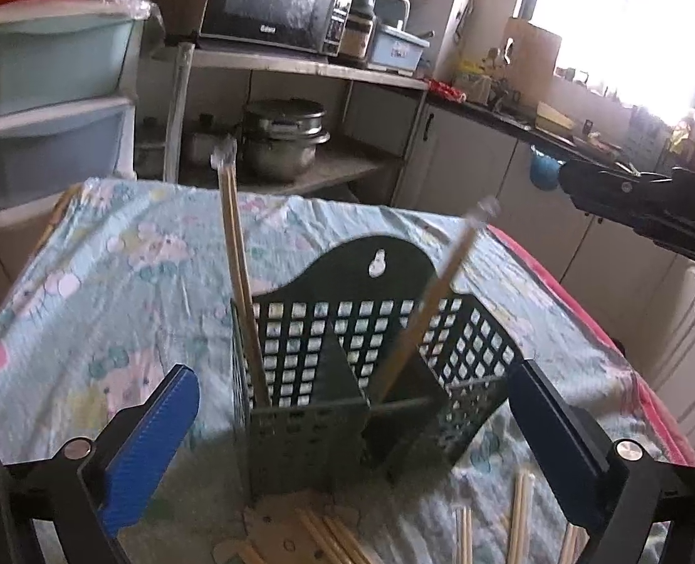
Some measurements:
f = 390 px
is the spot at (457, 101) nearer to camera compared to the spot at (467, 77)
(Y/N) Y
is the spot at (150, 325) nearer to camera compared to the spot at (132, 18)
(Y/N) Y
is the spot at (352, 396) nearer to camera compared to the spot at (548, 69)
(Y/N) Y
What's the camera's distance to the spot at (233, 251)? 18.7cm
Measure the straight-line distance from the spot at (467, 77) to the spot at (548, 69). 44.5cm
